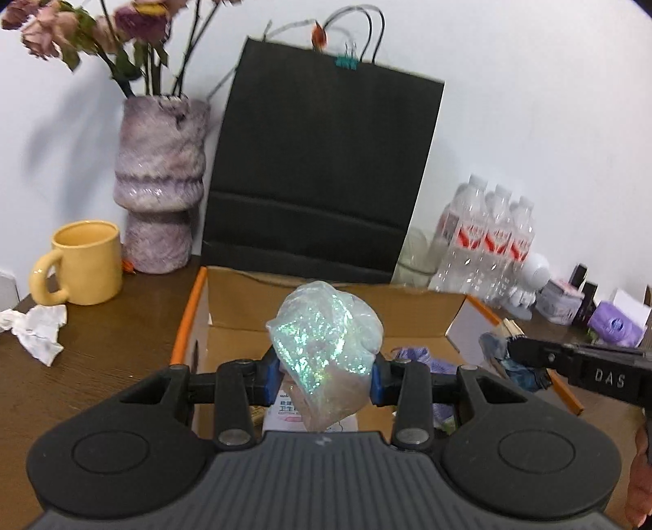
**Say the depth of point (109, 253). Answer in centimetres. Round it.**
29

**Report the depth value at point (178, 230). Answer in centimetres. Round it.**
38

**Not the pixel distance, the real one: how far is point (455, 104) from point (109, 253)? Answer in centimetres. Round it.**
55

